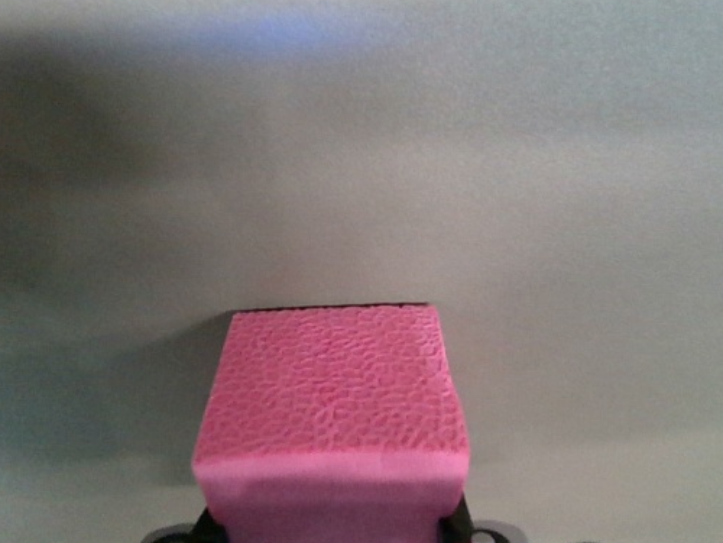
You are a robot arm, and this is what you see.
(1) Does this frame include the hot-pink block? Answer in JSON.
Solution: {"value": true}
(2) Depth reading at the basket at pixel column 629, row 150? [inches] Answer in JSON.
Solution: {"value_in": null}
(3) Which is more close to camera, the spot at pixel column 168, row 20 or the spot at pixel column 304, row 482? Answer in JSON.
Solution: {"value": "spot at pixel column 304, row 482"}
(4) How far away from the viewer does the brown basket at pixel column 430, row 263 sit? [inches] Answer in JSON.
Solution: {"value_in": null}
